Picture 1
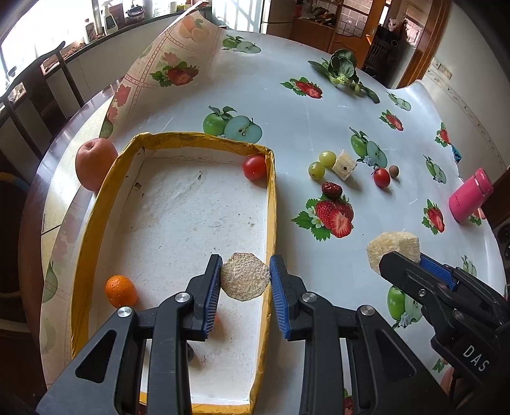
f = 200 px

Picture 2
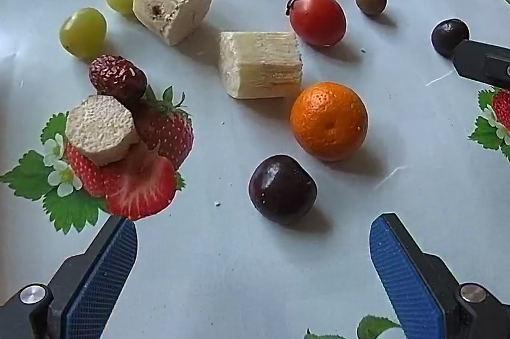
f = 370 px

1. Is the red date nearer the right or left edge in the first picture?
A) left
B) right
B
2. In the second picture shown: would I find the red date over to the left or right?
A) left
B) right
A
